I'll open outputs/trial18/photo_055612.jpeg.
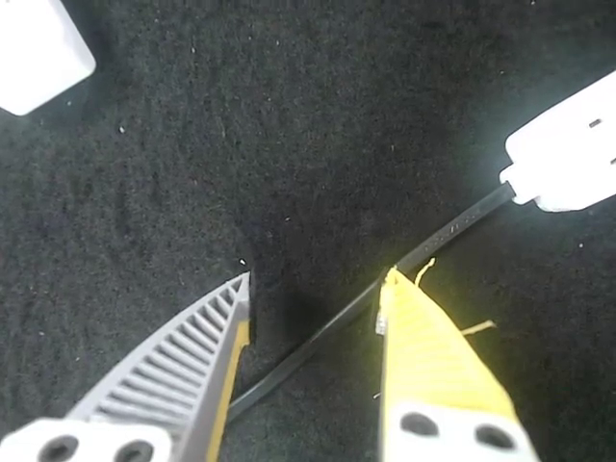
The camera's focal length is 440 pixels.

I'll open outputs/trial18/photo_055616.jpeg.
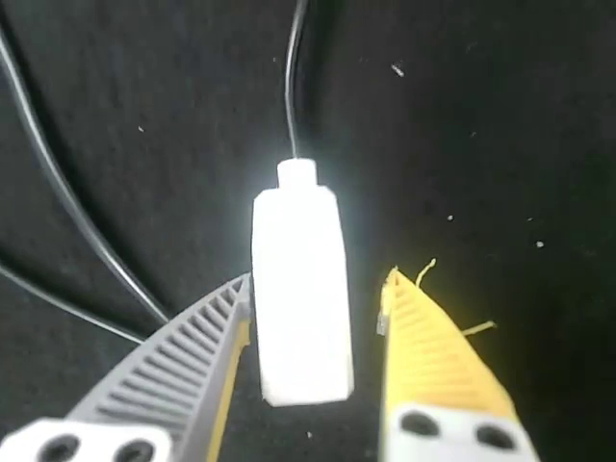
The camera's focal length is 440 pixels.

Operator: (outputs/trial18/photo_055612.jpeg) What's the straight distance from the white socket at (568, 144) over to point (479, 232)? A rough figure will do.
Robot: 4 centimetres
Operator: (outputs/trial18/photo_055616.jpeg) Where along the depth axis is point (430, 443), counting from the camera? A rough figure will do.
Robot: 7 centimetres
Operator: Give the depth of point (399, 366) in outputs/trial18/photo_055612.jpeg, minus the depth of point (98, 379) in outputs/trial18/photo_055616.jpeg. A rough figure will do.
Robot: -3 centimetres
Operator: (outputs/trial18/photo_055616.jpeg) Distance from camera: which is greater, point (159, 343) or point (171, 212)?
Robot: point (171, 212)
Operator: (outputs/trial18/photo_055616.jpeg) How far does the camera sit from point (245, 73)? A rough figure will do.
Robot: 11 centimetres
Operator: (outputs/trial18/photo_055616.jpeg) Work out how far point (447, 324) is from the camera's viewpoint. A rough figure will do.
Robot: 10 centimetres
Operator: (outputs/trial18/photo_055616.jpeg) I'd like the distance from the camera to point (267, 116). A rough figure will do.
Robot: 12 centimetres
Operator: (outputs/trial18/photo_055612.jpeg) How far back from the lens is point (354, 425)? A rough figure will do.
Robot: 14 centimetres
